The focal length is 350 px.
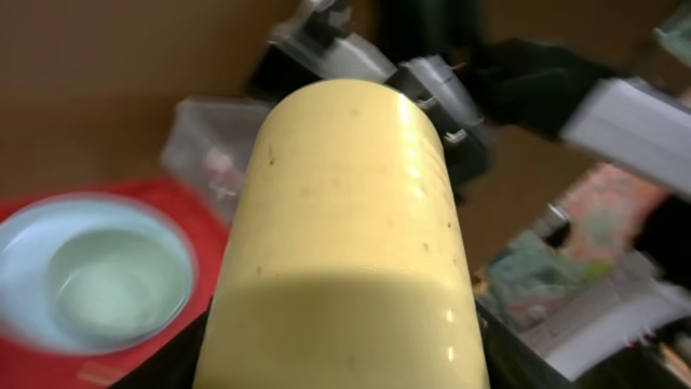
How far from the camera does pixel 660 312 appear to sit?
34.0cm

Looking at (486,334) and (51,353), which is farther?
(51,353)

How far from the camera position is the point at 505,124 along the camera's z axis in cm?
25.2

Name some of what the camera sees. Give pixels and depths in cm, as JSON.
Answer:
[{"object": "small yellow cup", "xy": [346, 238], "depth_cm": 6.3}, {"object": "pale-blue plate", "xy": [104, 281], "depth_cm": 36.2}]

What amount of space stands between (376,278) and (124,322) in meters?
0.381

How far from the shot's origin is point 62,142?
1.524 ft

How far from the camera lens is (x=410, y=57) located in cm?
23.8

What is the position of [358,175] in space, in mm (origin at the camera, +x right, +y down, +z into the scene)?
(3, -4, 73)

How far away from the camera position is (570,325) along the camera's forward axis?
1.253ft

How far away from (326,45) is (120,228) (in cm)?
36.4

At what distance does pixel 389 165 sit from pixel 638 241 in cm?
40.1

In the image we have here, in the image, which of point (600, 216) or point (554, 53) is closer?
point (554, 53)

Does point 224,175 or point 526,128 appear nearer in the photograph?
point 526,128

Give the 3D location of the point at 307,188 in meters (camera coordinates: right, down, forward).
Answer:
(-0.008, -0.001, 0.072)

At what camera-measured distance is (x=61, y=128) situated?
479 millimetres

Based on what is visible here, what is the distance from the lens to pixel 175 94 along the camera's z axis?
714mm

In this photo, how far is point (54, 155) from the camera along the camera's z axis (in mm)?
443

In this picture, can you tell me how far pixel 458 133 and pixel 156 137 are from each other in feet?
1.848
